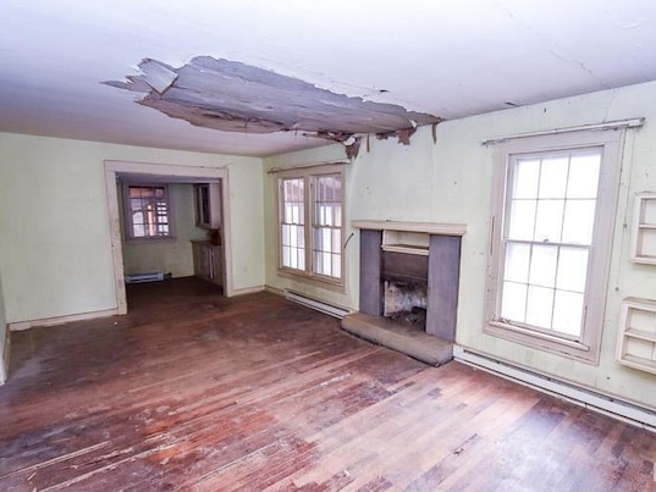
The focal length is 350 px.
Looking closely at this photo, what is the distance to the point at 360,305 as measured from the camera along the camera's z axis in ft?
15.1

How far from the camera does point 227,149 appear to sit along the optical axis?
17.2ft

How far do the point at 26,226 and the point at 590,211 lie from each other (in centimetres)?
607

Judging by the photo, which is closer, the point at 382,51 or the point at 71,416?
the point at 382,51

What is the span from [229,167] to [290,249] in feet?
5.56

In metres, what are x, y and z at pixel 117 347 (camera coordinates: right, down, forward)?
(-2.32, 1.12, 3.92)

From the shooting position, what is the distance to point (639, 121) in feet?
7.64

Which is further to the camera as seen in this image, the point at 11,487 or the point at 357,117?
the point at 357,117

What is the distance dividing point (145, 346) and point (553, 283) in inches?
164

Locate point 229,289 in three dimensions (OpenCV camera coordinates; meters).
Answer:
(-1.70, 0.76, 6.07)

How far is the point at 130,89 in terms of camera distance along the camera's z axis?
8.45 ft

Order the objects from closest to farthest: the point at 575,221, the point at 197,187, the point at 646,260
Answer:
the point at 646,260 < the point at 575,221 < the point at 197,187

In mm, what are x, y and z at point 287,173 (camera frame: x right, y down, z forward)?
(-645, -1163, 5660)

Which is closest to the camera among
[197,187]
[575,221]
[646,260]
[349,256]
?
[646,260]

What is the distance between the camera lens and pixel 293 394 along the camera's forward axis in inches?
115

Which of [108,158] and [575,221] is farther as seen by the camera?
[108,158]

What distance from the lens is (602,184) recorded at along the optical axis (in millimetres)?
2532

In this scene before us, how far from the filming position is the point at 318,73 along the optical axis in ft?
7.28

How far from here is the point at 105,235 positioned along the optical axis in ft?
16.3

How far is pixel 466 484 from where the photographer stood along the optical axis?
1.95 metres

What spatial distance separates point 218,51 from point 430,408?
2.80m

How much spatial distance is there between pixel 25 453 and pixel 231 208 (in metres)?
4.26

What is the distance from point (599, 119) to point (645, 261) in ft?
3.54
